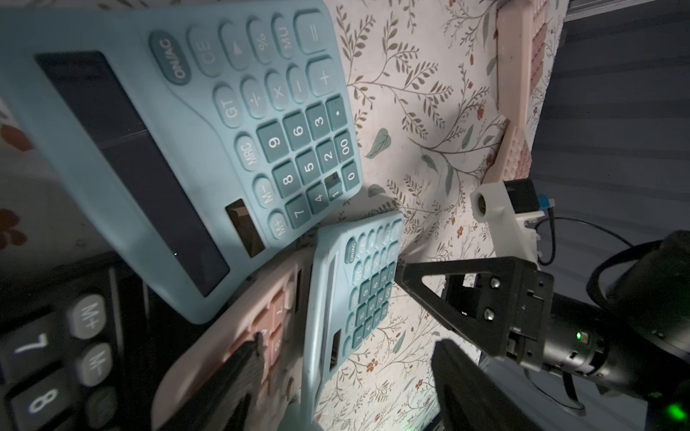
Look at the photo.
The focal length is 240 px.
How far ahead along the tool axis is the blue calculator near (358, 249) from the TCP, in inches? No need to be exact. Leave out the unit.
3
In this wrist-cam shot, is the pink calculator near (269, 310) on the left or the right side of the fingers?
left
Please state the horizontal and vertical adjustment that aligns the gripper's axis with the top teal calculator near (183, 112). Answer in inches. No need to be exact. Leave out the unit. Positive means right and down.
-3, -3
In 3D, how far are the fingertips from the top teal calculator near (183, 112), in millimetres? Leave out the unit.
114
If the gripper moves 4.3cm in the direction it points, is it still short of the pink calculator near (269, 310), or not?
no
